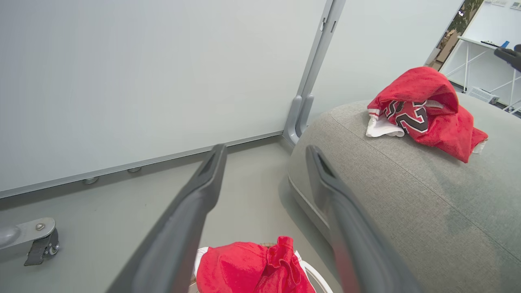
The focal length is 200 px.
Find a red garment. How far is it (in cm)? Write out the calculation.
Pixel: (417, 103)
Opposite edges: (416, 141), (450, 82)
Apparent span = √((450 − 416)² + (141 − 82)²) = 68 px
Actual span ≈ 11.3 cm
Depth = focal length × actual span ÷ apparent span = 200 × 11.3 ÷ 68 = 33.2 cm
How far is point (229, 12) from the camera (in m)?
0.446
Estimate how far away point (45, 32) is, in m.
0.301
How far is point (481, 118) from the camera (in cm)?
55.1
